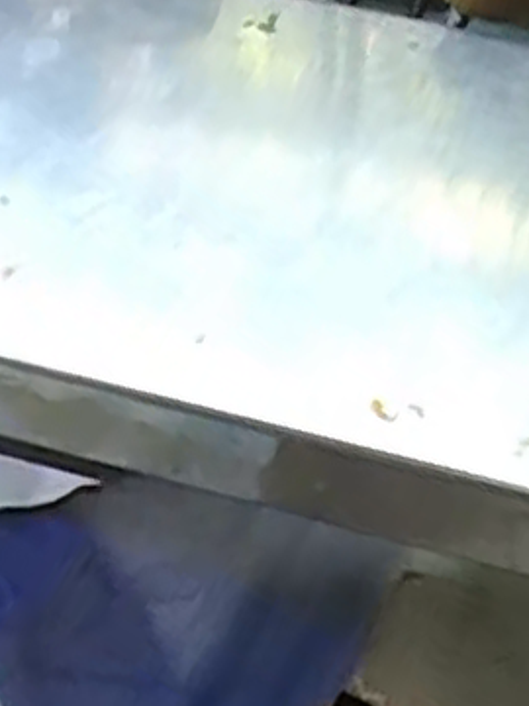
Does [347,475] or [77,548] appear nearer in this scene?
[347,475]

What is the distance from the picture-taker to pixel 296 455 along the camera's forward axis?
397 millimetres

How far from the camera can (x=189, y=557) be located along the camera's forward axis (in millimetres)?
568

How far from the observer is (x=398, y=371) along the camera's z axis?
40.2cm

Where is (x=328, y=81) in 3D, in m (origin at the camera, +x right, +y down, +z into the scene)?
(0.027, -0.117, 0.514)

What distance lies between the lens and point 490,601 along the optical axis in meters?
1.128

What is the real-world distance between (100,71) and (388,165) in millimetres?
135

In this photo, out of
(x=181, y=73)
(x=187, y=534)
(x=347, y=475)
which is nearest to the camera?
(x=347, y=475)

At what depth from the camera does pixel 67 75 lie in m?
0.523

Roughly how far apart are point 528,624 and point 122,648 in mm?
657

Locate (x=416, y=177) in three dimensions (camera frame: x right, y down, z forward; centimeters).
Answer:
(6.0, -6.9, 47.4)

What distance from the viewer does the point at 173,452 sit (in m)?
0.415

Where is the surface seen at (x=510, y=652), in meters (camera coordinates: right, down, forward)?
(0.223, 0.268, 1.109)

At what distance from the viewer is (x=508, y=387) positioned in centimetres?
39.8

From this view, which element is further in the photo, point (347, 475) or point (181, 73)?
point (181, 73)

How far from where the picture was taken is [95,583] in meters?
0.547

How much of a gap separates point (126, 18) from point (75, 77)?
0.132 ft

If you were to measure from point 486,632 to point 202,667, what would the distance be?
630 millimetres

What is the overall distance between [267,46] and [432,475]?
23.0 centimetres

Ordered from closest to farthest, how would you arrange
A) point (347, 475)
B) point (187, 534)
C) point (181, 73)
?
point (347, 475) → point (181, 73) → point (187, 534)

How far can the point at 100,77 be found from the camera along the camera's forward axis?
1.696 feet

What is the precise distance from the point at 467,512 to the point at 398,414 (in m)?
0.038
